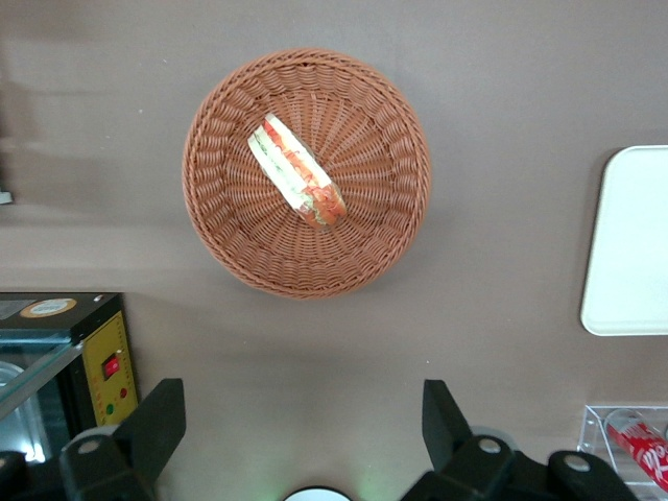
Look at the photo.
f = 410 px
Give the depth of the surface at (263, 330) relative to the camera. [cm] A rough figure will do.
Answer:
60 cm
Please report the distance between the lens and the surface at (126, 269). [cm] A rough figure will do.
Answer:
57 cm
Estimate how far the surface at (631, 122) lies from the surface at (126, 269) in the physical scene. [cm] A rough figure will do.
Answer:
70 cm
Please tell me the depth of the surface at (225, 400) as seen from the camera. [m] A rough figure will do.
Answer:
0.63 m
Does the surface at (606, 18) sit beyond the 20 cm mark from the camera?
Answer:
yes
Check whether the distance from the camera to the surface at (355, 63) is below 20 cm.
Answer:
no
